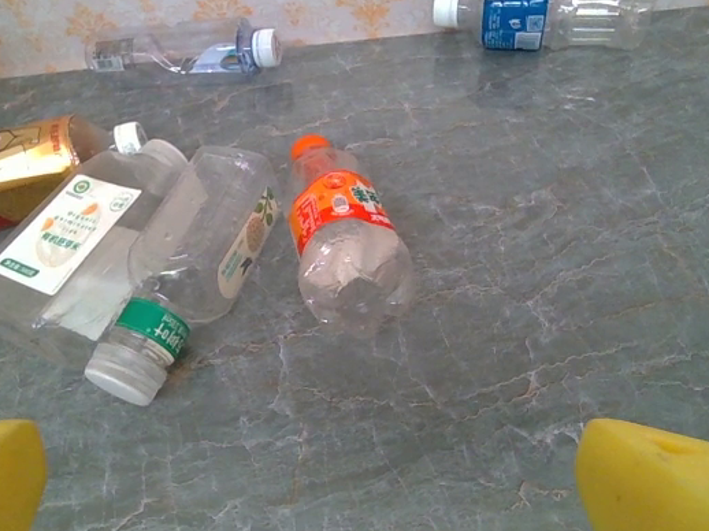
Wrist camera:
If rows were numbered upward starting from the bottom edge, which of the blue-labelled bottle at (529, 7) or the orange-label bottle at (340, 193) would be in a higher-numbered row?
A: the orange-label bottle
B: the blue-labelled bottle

B

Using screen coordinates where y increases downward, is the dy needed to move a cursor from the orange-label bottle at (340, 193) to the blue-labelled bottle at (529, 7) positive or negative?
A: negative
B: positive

A

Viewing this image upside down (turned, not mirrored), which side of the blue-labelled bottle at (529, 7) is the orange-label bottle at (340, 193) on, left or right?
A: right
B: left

A

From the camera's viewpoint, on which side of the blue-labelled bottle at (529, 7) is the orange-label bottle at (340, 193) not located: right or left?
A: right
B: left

A

